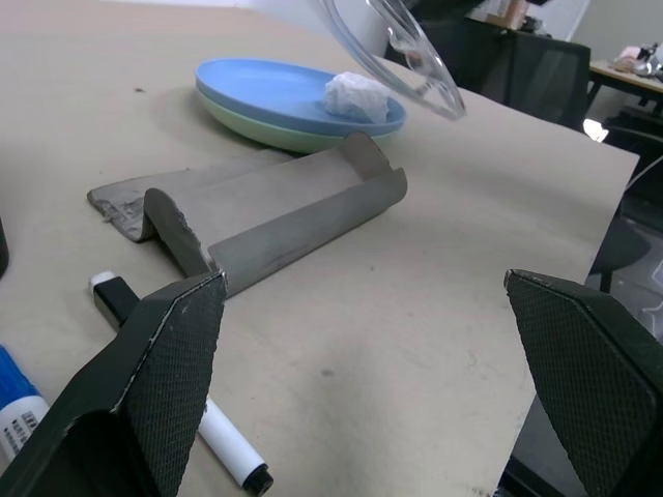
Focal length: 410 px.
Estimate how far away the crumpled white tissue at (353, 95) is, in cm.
34.2
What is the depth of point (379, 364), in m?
0.16
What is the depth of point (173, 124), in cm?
29.8
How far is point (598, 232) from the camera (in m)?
0.31
